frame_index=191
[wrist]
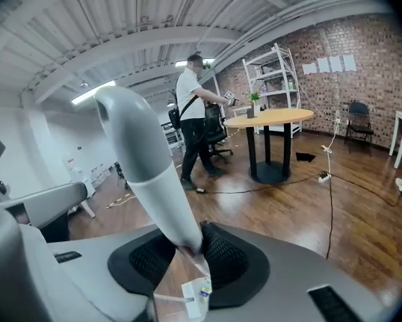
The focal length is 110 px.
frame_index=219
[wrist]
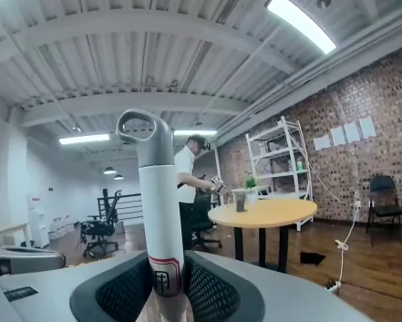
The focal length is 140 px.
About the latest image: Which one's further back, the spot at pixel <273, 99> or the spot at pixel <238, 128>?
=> the spot at pixel <238, 128>
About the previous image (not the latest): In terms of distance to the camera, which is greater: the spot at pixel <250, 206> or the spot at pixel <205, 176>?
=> the spot at pixel <205, 176>
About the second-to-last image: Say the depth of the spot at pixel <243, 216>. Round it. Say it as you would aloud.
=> one hundred eleven centimetres
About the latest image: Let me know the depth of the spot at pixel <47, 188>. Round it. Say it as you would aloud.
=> two hundred fifty-three centimetres
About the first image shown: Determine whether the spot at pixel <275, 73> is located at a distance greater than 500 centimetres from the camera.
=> no
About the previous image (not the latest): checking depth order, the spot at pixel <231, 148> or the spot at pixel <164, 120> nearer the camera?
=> the spot at pixel <231, 148>
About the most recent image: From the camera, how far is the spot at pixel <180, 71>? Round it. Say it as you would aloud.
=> two hundred sixty-one centimetres
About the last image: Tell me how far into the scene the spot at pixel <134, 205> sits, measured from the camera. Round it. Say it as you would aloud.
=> four hundred fifty-five centimetres
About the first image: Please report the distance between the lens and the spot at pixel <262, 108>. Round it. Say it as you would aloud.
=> three hundred forty-five centimetres
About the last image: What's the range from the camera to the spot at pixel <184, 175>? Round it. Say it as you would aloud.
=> one hundred thirty-five centimetres
